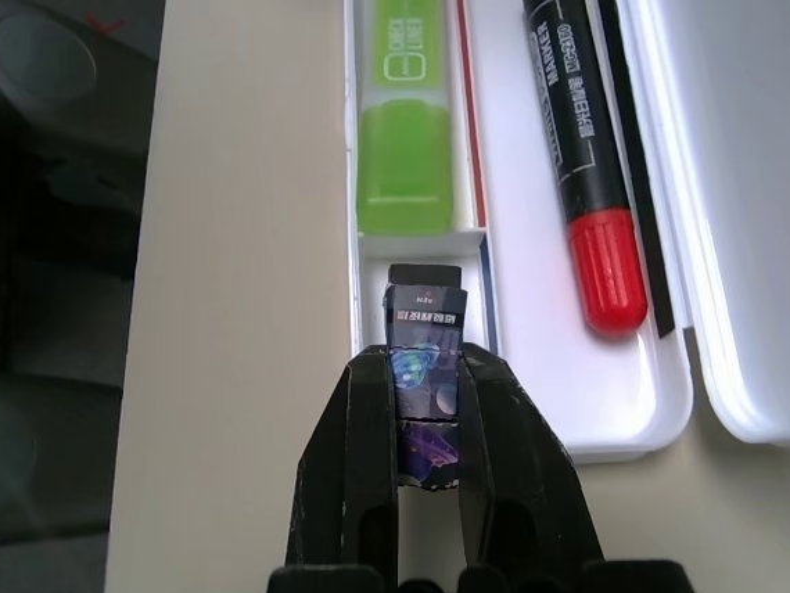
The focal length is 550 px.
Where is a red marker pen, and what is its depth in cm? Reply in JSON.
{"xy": [563, 51], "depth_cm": 16.6}
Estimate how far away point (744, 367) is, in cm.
12.9
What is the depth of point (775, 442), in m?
0.118
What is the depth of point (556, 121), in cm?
16.3
